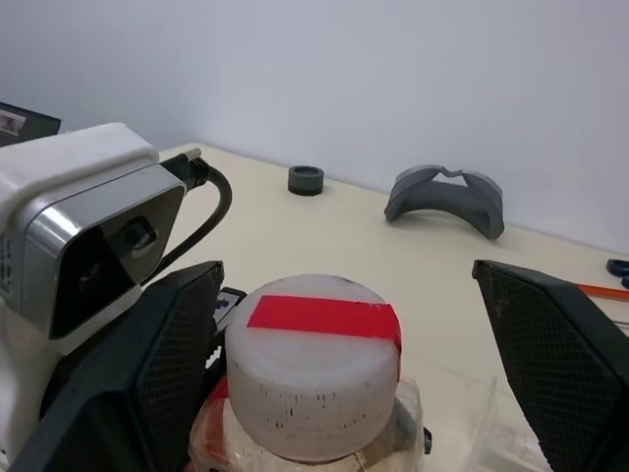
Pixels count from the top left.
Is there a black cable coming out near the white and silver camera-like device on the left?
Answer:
Yes, there is.
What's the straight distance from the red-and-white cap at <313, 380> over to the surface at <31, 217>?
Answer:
70 millimetres
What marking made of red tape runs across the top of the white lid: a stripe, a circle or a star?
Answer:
Stripe
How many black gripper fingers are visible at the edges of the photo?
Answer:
There are two black gripper fingers.
